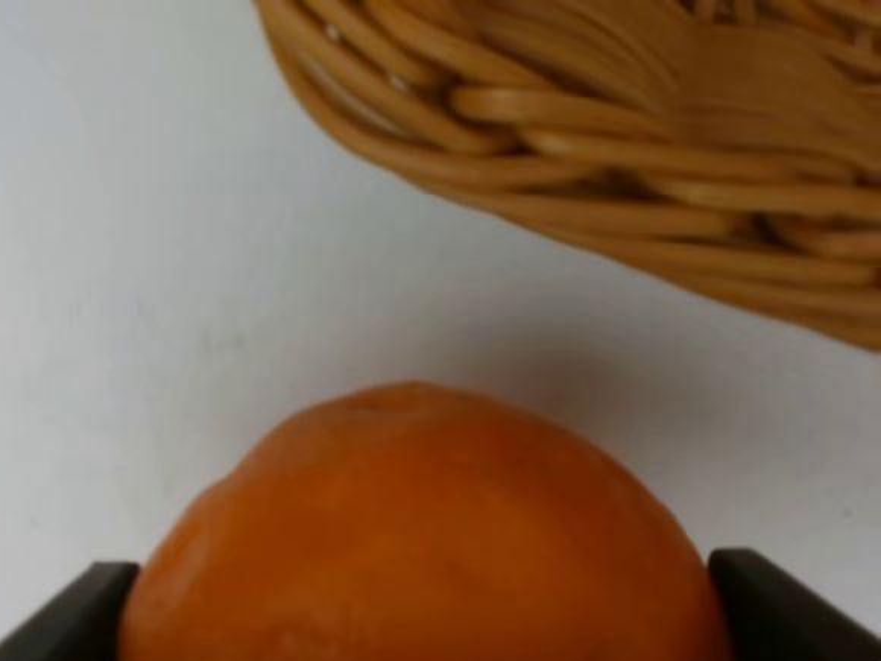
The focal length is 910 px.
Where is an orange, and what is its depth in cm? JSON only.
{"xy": [423, 558], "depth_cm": 8.7}
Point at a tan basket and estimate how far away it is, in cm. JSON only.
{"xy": [693, 140], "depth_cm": 8.1}
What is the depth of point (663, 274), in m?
0.083
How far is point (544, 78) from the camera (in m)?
0.078
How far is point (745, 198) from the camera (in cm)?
7.8
